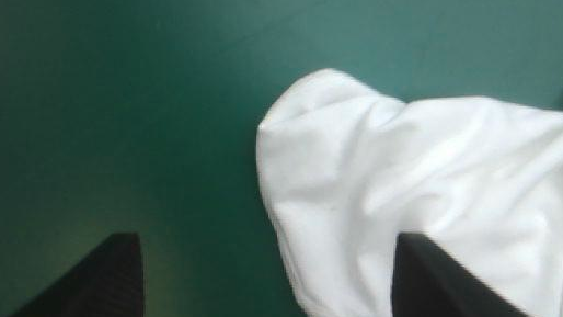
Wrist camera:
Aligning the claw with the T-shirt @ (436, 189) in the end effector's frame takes 0.076 m right and 0.040 m down.
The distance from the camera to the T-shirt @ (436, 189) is 0.244 m.
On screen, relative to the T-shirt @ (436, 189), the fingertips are lower.
